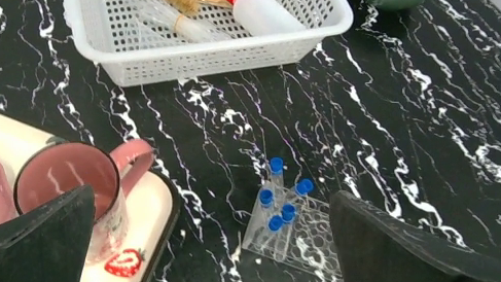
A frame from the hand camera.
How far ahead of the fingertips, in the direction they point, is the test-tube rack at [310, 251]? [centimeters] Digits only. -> 12.4
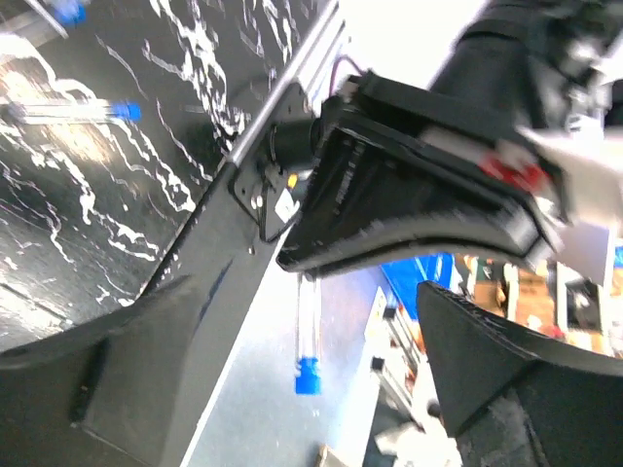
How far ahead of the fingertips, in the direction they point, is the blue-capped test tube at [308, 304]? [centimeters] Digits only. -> 1.6
